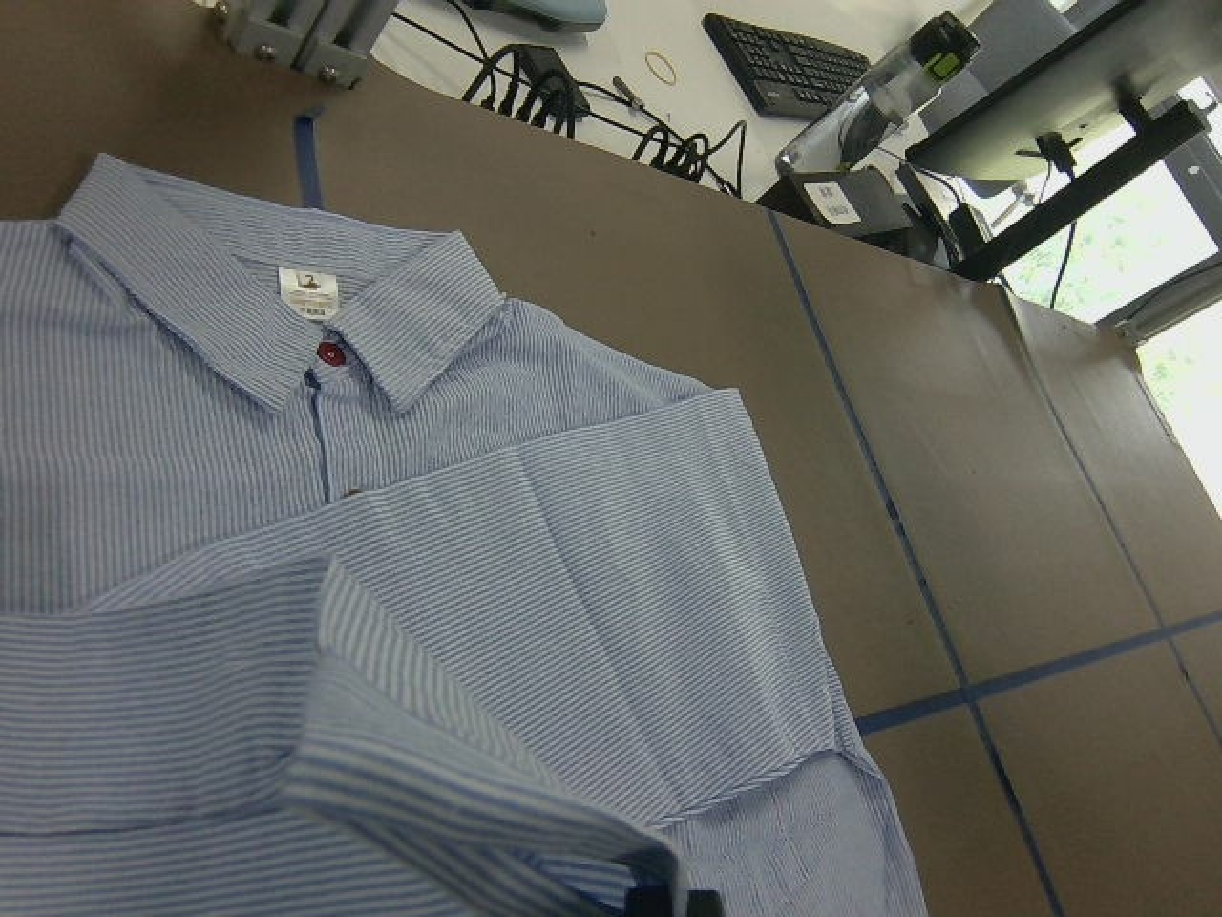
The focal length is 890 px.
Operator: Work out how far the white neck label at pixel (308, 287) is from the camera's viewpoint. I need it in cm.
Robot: 39.0
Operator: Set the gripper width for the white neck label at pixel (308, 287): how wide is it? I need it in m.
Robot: 0.025
